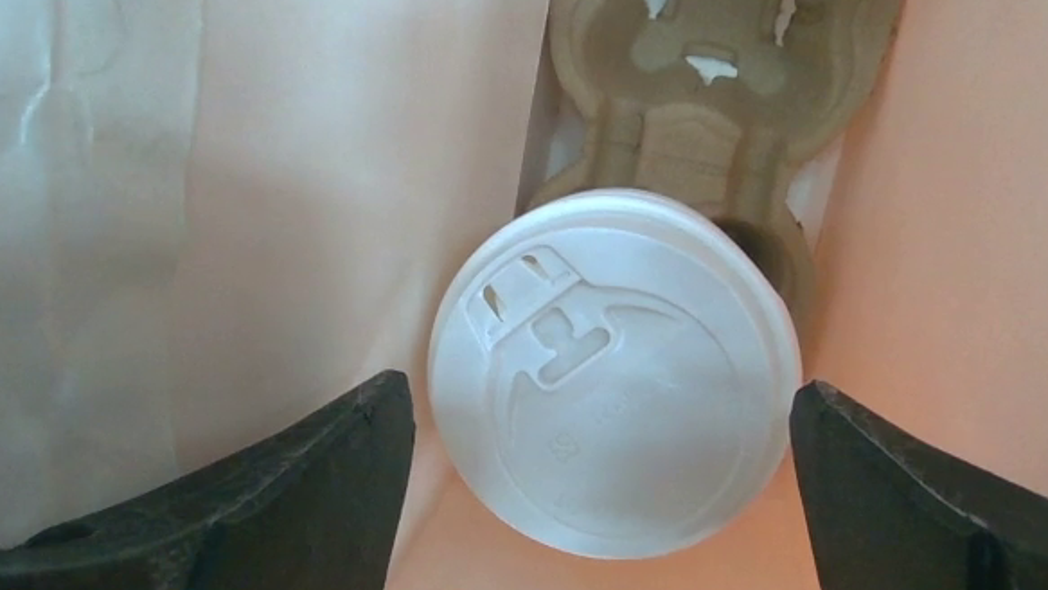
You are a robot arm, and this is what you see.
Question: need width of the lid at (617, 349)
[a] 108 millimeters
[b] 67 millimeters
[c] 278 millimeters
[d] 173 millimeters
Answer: [b] 67 millimeters

